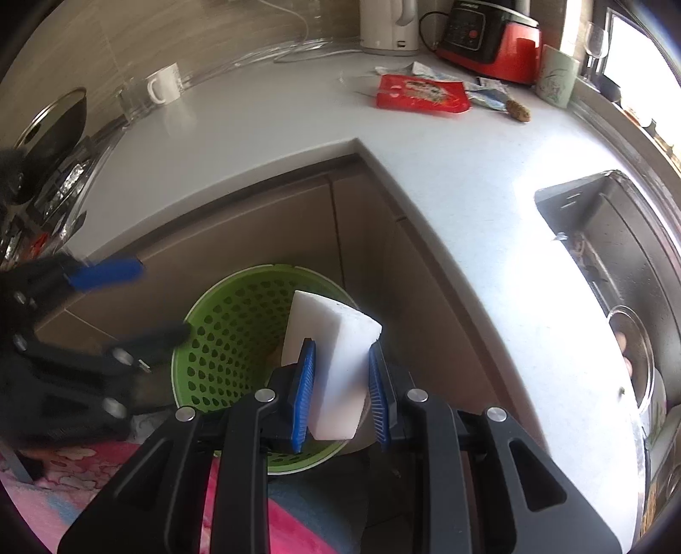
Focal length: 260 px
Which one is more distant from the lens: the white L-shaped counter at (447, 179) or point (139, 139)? Point (139, 139)
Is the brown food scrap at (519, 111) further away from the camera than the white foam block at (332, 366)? Yes
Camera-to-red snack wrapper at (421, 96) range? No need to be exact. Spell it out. Twenty-five centimetres
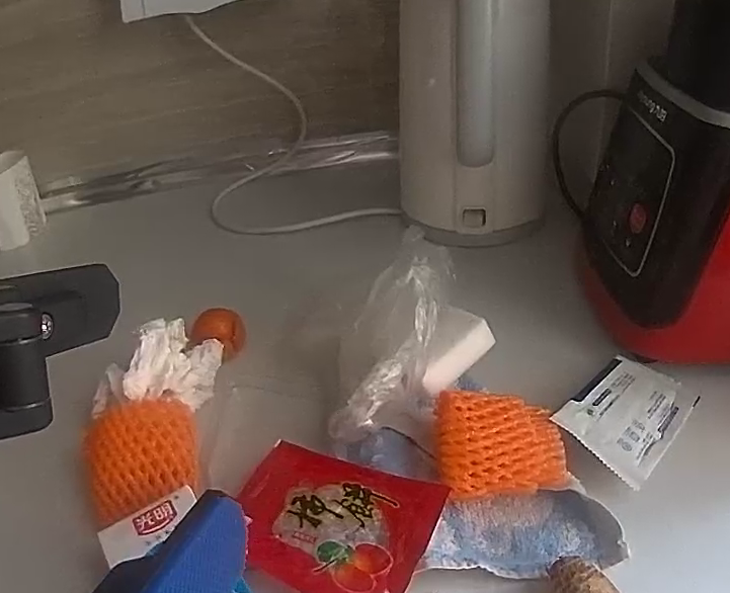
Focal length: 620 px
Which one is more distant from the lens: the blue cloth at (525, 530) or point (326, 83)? Point (326, 83)
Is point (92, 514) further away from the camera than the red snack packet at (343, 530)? Yes
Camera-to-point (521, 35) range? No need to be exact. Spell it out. Forty-six centimetres
